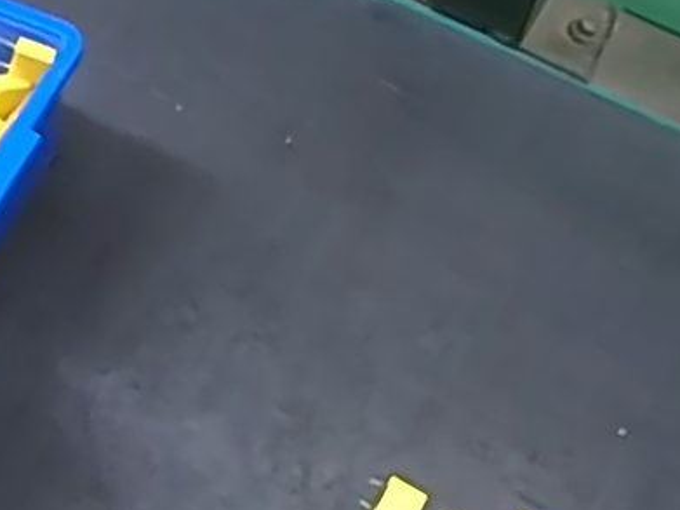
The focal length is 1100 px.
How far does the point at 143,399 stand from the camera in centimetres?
35.5

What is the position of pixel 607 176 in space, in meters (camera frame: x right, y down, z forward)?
(0.095, -0.028, 0.398)

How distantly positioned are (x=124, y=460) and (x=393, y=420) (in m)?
0.09

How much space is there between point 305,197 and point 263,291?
3.8 centimetres

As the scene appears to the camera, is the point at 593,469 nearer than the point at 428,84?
Yes

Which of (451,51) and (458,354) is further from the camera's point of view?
(451,51)

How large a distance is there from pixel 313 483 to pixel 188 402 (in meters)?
0.05

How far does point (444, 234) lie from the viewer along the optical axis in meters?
0.39

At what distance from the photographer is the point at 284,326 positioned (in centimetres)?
37.1

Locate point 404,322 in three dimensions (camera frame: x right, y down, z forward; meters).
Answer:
(0.021, 0.023, 0.373)

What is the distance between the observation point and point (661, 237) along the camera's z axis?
0.39m

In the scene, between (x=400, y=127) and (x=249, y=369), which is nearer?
(x=249, y=369)

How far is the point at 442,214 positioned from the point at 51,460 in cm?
15.5

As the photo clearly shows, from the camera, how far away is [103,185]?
381 millimetres

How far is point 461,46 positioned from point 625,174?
78 millimetres

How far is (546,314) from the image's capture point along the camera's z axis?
1.236 ft

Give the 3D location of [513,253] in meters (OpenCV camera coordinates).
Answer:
(0.060, -0.001, 0.385)

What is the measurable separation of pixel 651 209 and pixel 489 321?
0.07m

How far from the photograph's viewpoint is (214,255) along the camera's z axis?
37.9cm

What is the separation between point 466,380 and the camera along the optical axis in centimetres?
36.7

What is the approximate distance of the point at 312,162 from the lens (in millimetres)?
395
